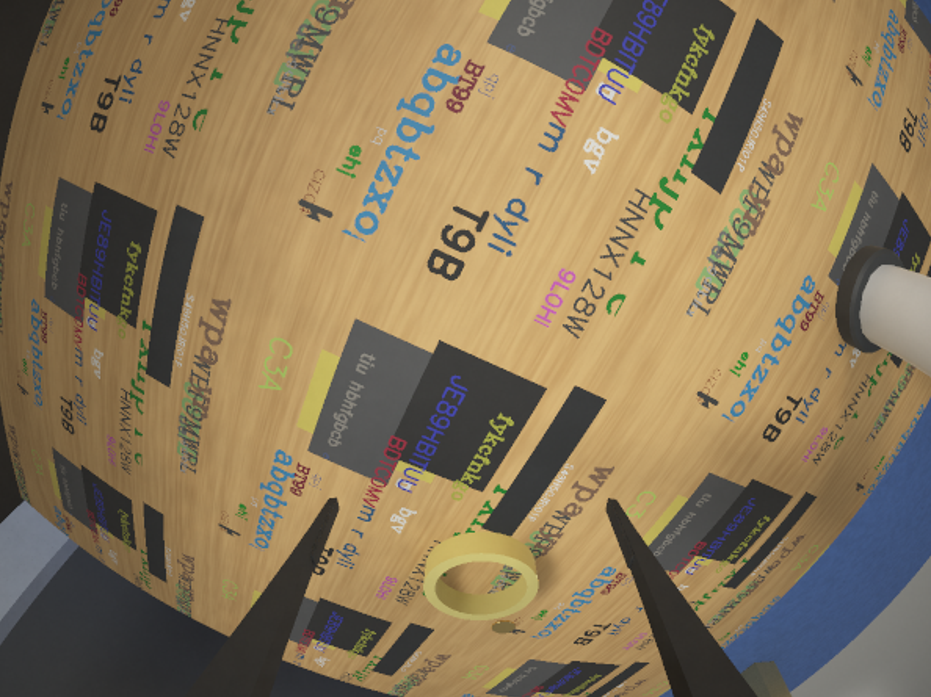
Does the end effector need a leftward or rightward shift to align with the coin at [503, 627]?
Right
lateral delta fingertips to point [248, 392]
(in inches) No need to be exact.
Left: 6 inches
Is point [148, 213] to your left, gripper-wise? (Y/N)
Y
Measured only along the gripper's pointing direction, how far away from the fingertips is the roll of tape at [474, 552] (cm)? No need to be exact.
Roughly 11 centimeters
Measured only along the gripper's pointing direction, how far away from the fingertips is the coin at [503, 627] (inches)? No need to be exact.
Roughly 5 inches
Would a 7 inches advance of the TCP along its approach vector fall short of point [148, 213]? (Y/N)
N
